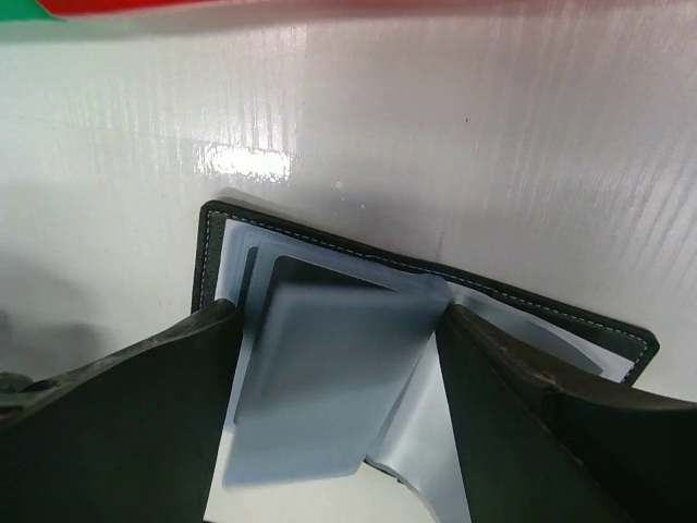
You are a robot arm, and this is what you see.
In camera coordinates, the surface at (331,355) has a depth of 13.6 cm.
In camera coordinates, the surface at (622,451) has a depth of 5.2 cm.
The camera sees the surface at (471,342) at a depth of 11.0 cm.
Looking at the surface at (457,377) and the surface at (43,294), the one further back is the surface at (43,294).
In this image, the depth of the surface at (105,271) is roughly 16.9 cm.
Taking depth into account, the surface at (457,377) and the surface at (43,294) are 17.3 cm apart.
